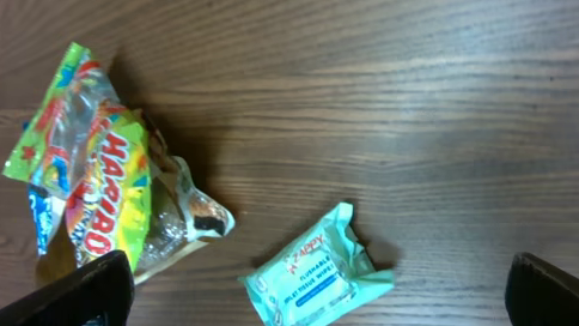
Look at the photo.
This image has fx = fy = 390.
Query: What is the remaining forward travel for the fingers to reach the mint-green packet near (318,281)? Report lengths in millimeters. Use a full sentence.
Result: The approach depth from the fingertips to the mint-green packet near (318,281) is about 139 millimeters.
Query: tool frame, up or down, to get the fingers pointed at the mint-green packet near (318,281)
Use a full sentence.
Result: In the end effector's frame, pointing straight at the mint-green packet near (318,281) requires the gripper to move down.
